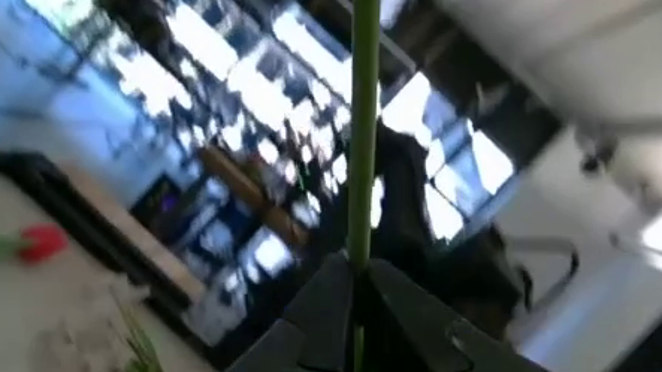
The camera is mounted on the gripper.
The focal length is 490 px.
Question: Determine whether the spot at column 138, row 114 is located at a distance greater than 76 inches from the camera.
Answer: Yes

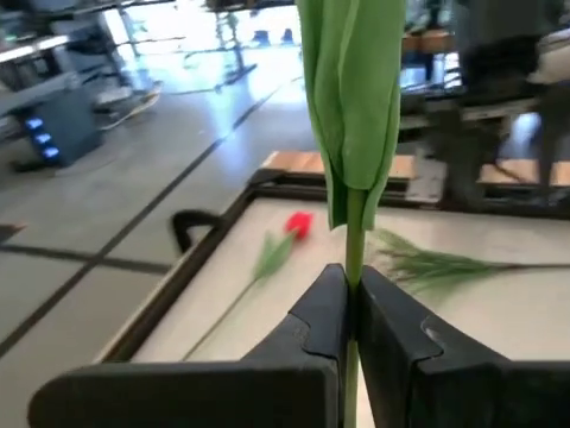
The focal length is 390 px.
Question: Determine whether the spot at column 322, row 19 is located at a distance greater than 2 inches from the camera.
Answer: Yes

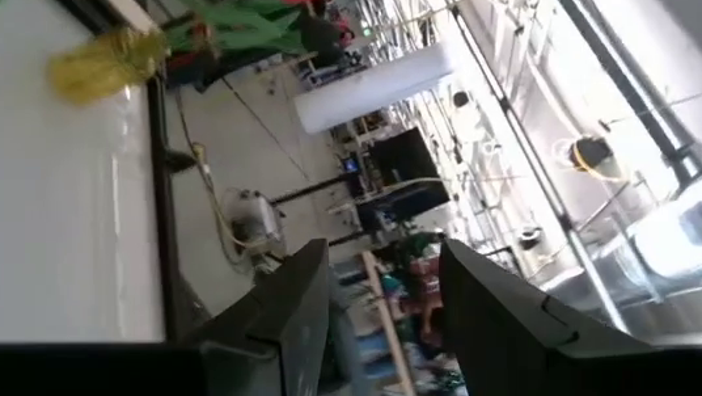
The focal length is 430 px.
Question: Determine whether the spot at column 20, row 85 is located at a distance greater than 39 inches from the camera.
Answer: No

